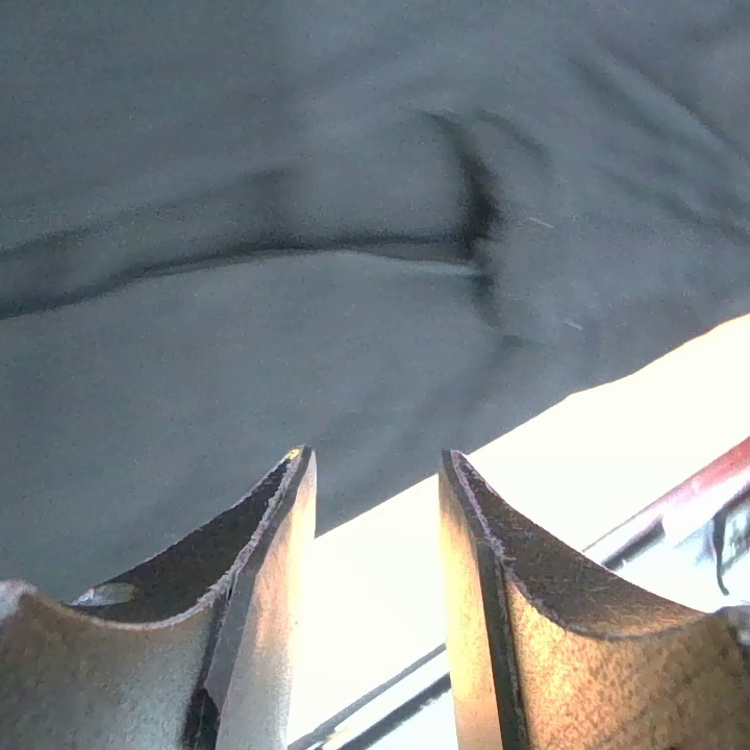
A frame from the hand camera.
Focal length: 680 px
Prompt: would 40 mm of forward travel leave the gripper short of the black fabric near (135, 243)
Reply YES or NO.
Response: YES

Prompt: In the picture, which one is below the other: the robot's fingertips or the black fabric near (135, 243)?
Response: the robot's fingertips

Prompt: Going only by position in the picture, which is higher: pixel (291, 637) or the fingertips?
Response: the fingertips

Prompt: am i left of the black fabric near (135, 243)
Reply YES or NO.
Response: NO

